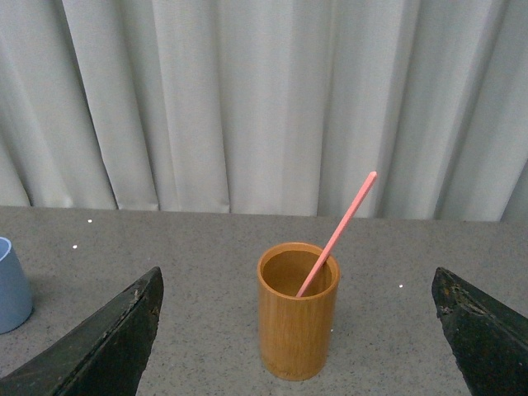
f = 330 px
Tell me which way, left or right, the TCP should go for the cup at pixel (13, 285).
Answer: Should be left.
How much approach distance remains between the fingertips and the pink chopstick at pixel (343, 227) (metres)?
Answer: It's 0.192 metres.
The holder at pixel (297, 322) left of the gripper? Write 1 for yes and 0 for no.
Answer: 0
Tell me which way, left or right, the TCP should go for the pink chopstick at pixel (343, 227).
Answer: Right, as far as I can tell.
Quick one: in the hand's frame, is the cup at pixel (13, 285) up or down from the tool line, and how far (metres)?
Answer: For the arm to point straight at the cup at pixel (13, 285), its up/down shift in the gripper's own frame is 0.217 metres down.
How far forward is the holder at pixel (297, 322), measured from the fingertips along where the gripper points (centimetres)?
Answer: 13.3 centimetres along the approach axis.
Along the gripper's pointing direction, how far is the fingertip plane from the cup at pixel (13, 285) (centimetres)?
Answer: 21.6 centimetres in the pointing direction.
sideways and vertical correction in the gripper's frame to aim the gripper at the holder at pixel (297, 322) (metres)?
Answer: To line the gripper up with the holder at pixel (297, 322) in its own frame, it should move 0.023 metres to the right and 0.182 metres down.
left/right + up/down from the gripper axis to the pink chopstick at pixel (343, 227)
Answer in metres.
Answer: Go 0.069 metres to the right and 0.114 metres down.
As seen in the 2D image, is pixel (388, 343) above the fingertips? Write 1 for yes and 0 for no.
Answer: 0.
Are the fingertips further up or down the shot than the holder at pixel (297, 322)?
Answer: In the shot, the fingertips appear further up.
